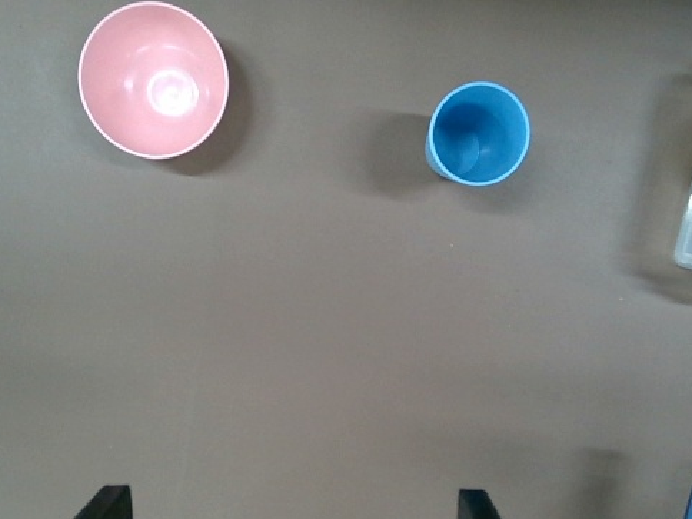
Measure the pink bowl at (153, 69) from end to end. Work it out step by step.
Physical span ≈ 13.3 cm
Opposite edges: (98, 24), (208, 134)
Span in the image = sqrt((208 - 98)^2 + (134 - 24)^2) = 156 px
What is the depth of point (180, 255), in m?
0.570
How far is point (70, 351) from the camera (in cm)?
58.4
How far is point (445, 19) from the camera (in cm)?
53.7
